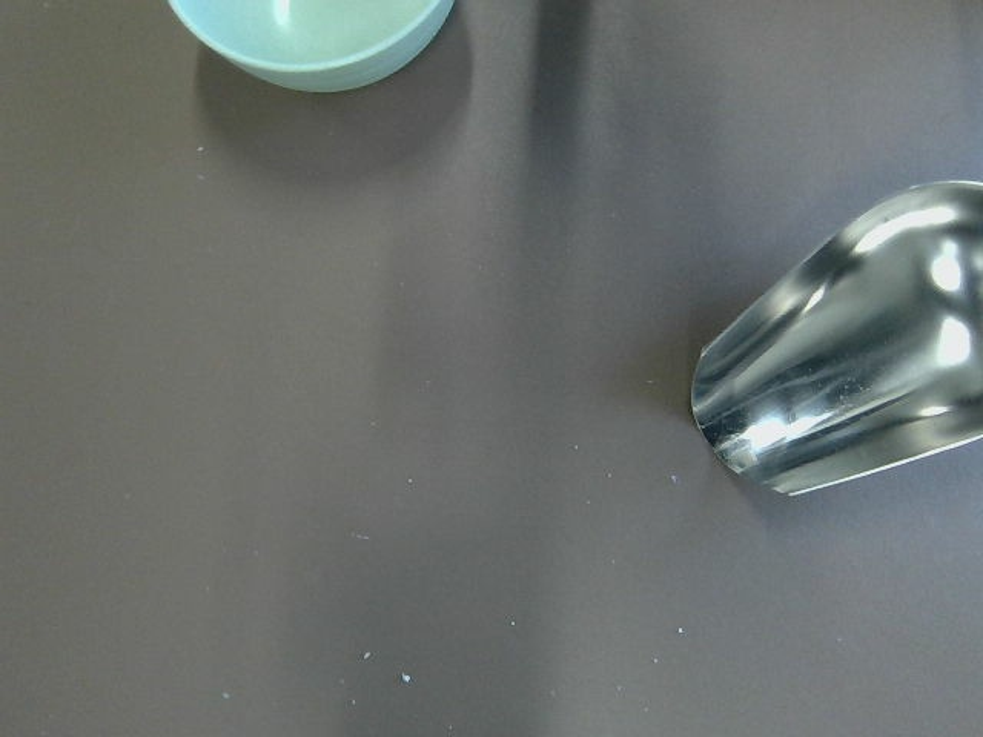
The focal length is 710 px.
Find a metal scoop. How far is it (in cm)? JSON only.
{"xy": [845, 376], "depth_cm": 28.9}
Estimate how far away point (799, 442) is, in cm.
29.3
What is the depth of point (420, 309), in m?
0.321
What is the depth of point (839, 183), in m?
0.314
